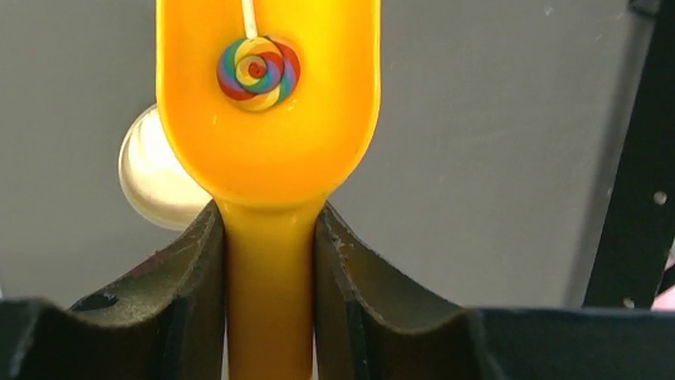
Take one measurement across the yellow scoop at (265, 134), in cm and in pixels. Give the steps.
Physical size: about 4.9 cm
Edges: (167, 134), (371, 134)
Size in pixels = 371 - 167 = 204 px
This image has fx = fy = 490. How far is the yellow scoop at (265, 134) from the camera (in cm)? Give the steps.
Distance from the camera = focal length * physical size / size in pixels = 490 * 4.9 / 204 = 11.8 cm
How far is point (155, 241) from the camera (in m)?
0.313
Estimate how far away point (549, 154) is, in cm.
38.0
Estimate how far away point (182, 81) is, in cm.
11.2
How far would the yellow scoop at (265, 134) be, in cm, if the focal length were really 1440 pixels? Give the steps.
Distance from the camera = focal length * physical size / size in pixels = 1440 * 4.9 / 204 = 34.6 cm
